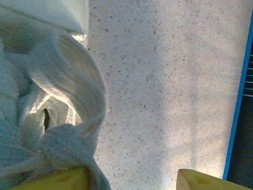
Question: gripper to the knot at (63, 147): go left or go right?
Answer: For the knot at (63, 147), it's left.

